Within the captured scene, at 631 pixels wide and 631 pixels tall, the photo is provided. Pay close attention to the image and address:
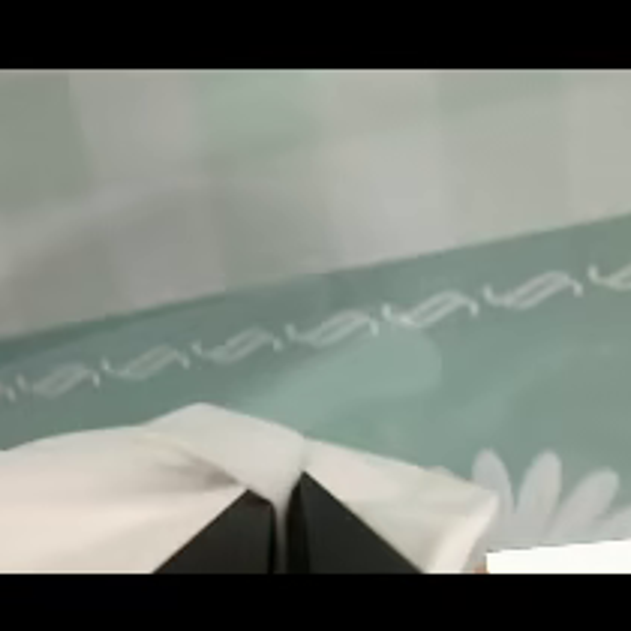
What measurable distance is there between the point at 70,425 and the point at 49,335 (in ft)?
0.126

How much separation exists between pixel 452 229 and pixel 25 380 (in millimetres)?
176

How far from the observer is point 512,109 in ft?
0.800

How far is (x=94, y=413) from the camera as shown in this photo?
273 mm

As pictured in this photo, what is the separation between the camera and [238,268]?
0.848 ft

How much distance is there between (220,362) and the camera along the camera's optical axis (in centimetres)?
26.7

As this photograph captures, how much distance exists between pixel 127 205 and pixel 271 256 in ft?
0.185

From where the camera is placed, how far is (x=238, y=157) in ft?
0.820

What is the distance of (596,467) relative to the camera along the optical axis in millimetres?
273

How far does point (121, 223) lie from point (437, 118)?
0.391 ft

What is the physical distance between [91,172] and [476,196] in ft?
0.456

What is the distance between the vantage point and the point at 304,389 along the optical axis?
10.55 inches

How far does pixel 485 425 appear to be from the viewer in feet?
0.881

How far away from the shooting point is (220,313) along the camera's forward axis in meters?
0.262

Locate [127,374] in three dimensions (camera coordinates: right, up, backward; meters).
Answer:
(-0.075, -0.023, -0.269)

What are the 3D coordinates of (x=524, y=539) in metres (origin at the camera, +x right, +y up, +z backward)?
(0.085, -0.091, -0.281)

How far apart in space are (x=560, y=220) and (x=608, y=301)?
0.115ft

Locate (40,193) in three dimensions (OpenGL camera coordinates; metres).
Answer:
(-0.102, 0.045, -0.254)
